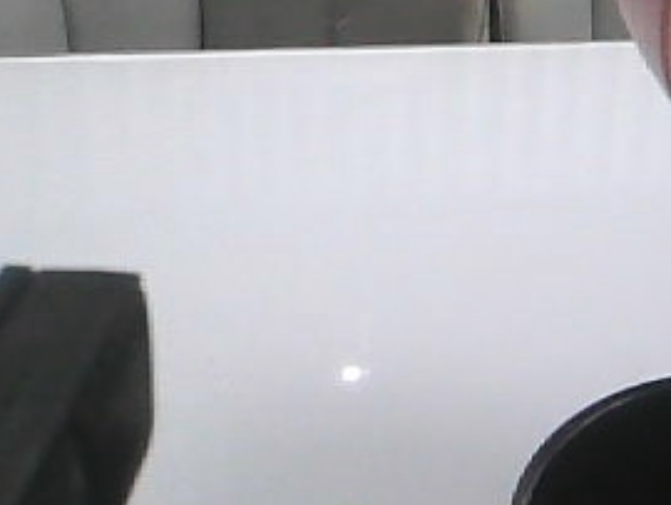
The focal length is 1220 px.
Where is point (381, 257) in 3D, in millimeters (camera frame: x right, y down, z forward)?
(24, 3, 648)

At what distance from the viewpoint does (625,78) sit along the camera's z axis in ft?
2.85

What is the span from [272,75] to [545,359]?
1.208 feet

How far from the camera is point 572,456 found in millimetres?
395

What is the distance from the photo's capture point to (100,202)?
2.291ft

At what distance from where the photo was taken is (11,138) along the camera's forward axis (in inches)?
30.23

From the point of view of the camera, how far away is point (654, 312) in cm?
60.4

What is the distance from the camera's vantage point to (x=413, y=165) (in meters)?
0.74

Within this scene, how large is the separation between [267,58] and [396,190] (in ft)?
0.73

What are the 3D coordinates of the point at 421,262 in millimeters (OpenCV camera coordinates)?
(45, 5, 643)

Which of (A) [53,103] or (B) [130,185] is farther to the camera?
(A) [53,103]

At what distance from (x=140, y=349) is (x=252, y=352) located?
1.552 ft

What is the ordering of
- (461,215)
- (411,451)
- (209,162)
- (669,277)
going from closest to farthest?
(411,451), (669,277), (461,215), (209,162)

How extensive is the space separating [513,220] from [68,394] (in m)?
0.60

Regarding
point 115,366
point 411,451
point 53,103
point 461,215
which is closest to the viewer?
point 115,366

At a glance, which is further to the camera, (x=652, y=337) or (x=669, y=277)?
(x=669, y=277)

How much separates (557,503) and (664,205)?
34.5 cm

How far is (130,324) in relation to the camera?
102 mm

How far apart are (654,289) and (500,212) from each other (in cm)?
10.7

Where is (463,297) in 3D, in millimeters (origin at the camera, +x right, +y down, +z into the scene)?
(64, 23, 615)

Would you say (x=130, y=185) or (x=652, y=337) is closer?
(x=652, y=337)

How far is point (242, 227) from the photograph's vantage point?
2.215 feet

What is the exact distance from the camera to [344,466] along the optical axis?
0.51m
